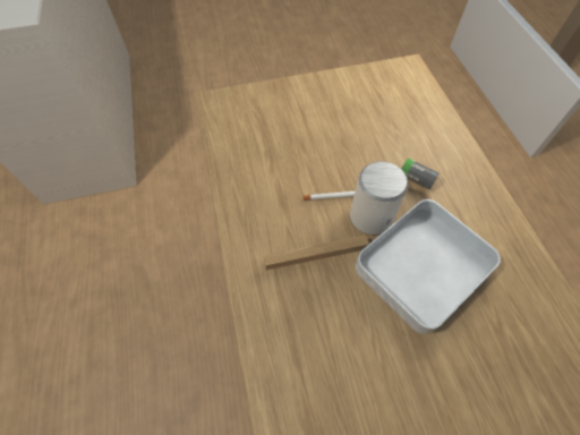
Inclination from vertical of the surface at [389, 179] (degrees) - 90 deg
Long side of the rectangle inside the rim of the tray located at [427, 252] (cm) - 17.5 cm
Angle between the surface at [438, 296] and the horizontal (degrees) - 0 deg
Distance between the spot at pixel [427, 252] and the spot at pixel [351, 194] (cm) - 16.0 cm
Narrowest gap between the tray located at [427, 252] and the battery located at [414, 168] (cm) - 3.7 cm
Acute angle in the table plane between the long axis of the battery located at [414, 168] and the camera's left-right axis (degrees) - 35 deg
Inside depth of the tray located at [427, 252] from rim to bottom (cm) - 2.9 cm
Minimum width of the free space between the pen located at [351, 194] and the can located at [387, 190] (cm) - 0.6 cm
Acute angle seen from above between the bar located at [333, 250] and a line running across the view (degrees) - 13 deg
